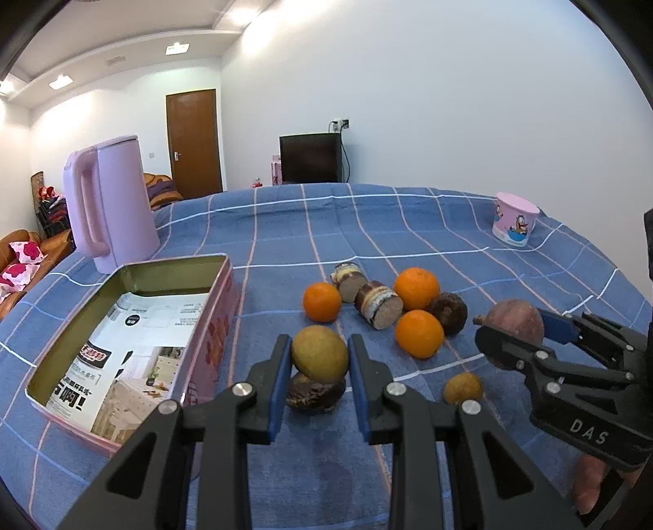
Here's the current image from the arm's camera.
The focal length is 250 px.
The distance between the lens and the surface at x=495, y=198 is 19.3 inches.
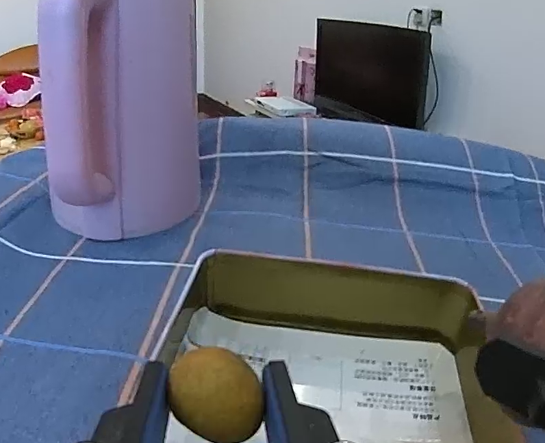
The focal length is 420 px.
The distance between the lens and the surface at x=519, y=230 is 14.8 inches.
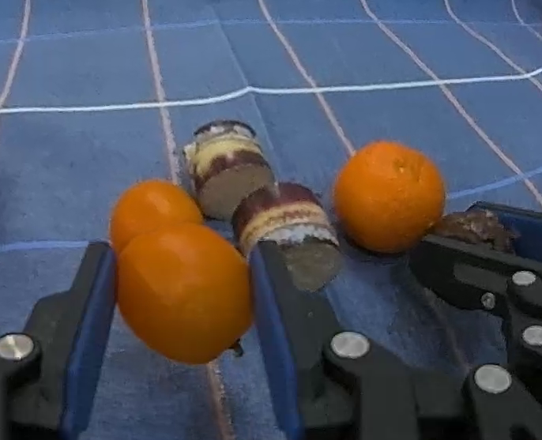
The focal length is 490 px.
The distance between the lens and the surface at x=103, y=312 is 3.9 inches.
